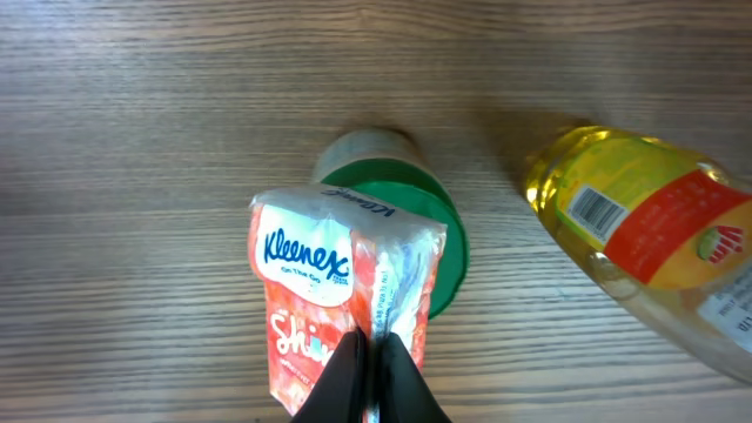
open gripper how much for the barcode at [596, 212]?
0.6 in wide.
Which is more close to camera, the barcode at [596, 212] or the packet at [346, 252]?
The packet is closer to the camera.
